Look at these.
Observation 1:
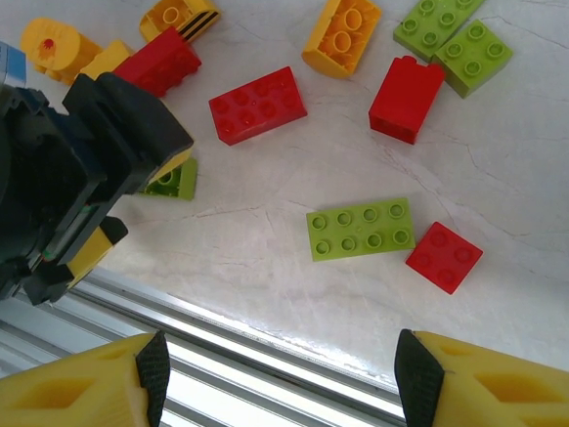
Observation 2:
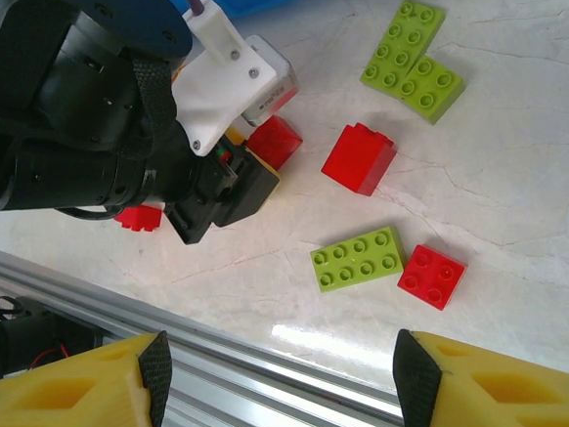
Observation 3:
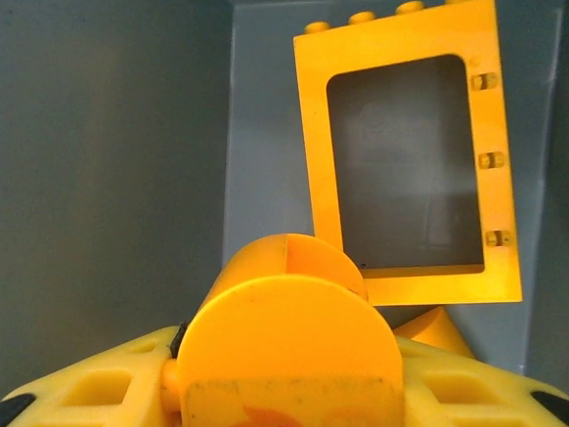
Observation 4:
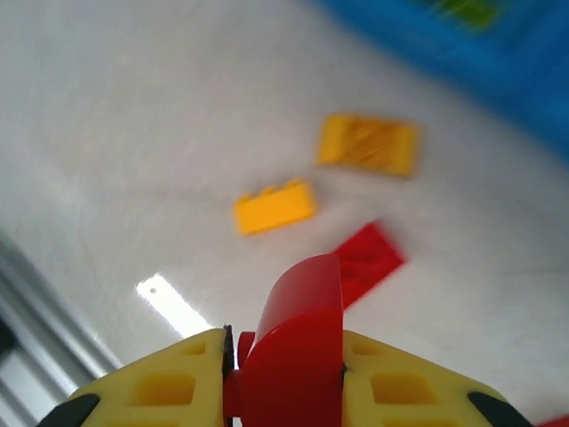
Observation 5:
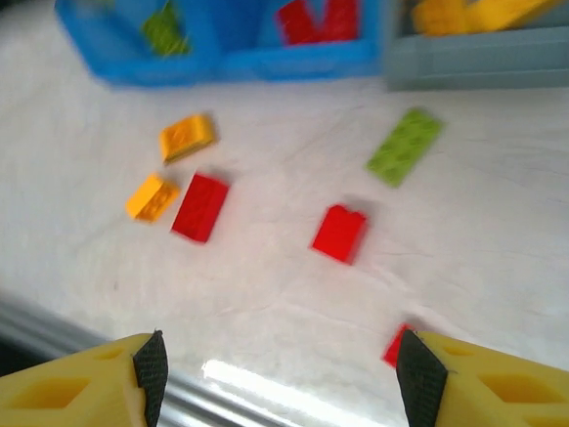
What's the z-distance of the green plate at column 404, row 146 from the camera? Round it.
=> 32 centimeters
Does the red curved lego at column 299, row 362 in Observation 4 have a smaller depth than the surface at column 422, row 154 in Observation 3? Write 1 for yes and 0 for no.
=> 1
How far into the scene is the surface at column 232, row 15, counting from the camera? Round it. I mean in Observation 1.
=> 30 centimeters
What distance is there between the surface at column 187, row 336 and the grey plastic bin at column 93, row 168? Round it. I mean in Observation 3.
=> 6 centimeters
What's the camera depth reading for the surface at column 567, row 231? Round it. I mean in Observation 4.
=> 24 centimeters
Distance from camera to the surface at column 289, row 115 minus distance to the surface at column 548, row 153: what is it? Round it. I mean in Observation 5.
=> 8 centimeters
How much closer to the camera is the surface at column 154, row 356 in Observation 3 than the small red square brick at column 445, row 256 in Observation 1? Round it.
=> 15 centimeters
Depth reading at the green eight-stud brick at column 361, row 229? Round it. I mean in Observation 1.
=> 24 centimeters
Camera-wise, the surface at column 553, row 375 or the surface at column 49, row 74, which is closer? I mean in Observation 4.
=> the surface at column 553, row 375
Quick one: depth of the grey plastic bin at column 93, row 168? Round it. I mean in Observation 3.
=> 9 centimeters
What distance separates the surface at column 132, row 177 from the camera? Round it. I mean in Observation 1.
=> 17 centimeters
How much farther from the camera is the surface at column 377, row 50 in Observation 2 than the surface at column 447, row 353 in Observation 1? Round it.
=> 20 centimeters
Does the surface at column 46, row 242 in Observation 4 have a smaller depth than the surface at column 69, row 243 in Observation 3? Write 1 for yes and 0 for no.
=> 0
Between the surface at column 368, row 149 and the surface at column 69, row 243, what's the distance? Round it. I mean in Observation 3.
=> 11 centimeters
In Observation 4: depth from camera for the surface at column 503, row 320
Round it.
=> 24 centimeters
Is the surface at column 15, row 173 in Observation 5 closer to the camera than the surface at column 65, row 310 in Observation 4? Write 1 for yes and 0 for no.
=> 0
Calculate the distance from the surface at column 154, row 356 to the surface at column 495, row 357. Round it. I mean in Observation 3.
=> 14 centimeters
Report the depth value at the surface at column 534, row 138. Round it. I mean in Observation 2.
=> 24 centimeters
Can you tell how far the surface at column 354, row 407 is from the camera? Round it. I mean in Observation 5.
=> 30 centimeters
